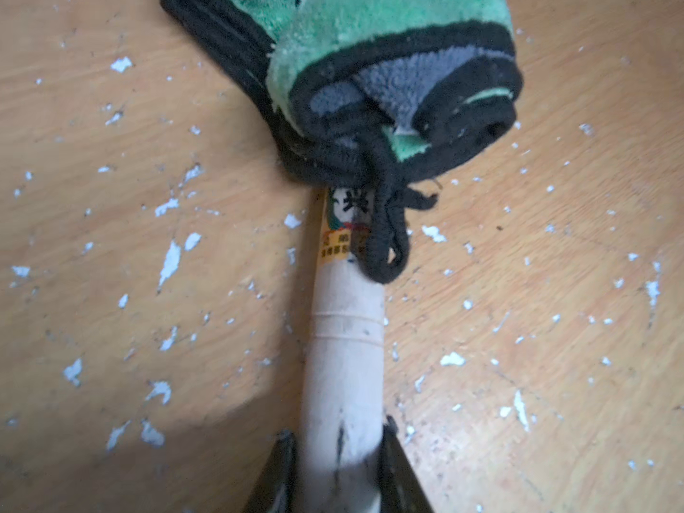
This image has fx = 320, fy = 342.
Q: Guess how far the green cloth at pixel (387, 39) is from the lens. Answer in a sentence.
A: The depth of the green cloth at pixel (387, 39) is 3.5 inches.
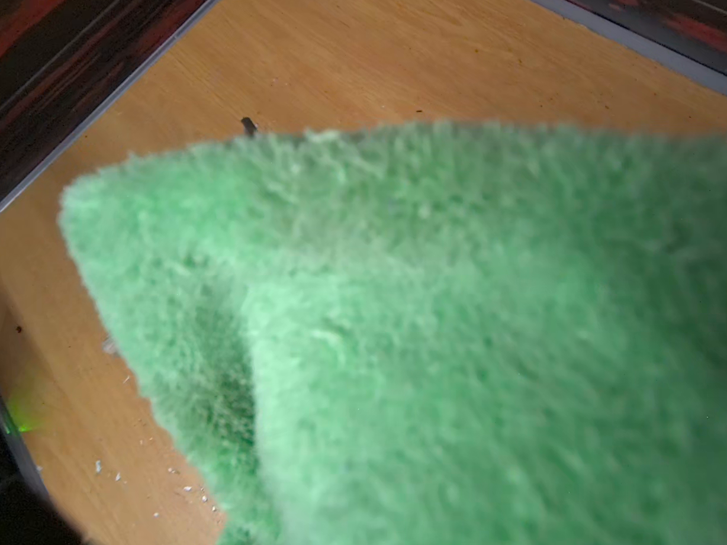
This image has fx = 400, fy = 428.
Q: Guess how far point (583, 18) is from the lens. Answer in a sentence.
A: The depth of point (583, 18) is 17.0 inches.
